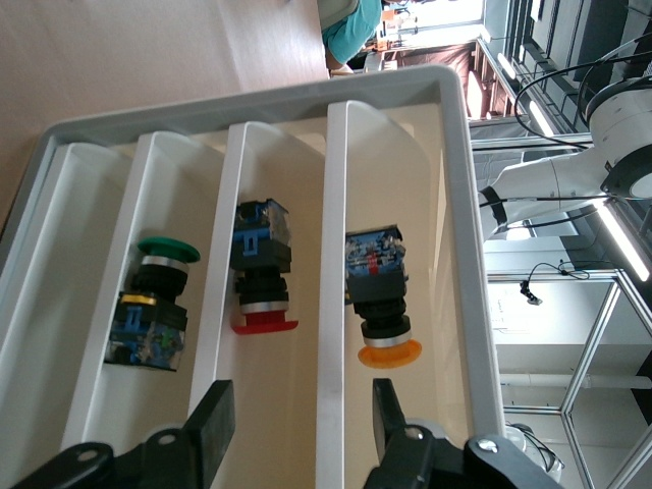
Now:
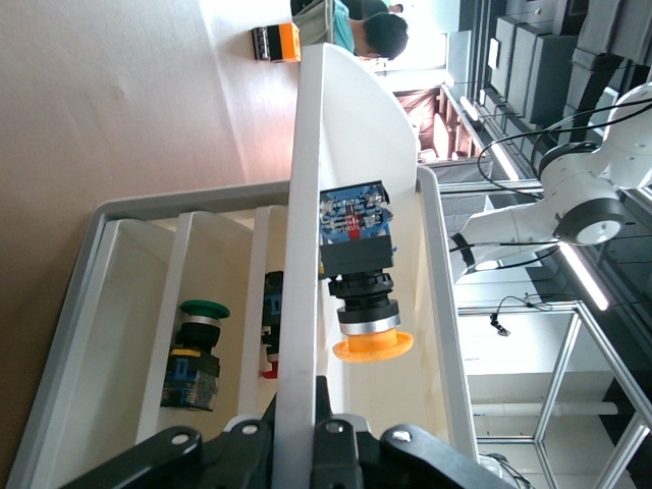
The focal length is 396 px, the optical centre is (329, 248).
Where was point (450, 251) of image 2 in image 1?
[480, 206]
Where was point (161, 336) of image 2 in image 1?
[109, 278]
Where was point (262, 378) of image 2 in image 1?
[232, 333]
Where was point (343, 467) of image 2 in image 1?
on the gripper
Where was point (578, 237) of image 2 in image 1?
[631, 190]
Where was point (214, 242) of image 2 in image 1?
[187, 173]
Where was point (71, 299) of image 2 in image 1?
[11, 235]
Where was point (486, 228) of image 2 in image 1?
[522, 182]
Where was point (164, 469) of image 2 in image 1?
on the gripper
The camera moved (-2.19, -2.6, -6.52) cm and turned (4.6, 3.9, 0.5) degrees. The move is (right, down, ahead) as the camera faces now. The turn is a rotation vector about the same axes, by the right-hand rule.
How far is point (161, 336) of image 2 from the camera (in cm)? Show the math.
Same point in image 1: (109, 278)
Lens distortion: small
Corrected for the turn = (109, 278) rotated by (-4.6, -3.9, -0.5) degrees = (70, 314)
Disparity in x = 70 - 161 = -91 px
Pixels from centre = 70 - 329 = -259 px
Depth = (focal length · move right - pixels from centre · move ahead) / disparity = (396 · (-2.19) - (-259) · (-6.52)) / (-91) = (-867.24 - 1688.68) / (-91) = -2555.92 / (-91) = 28.1 cm
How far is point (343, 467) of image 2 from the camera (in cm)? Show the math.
Same point in image 1: it moves with the camera, so can't triangulate
Estimated depth ≈ 9.2 cm
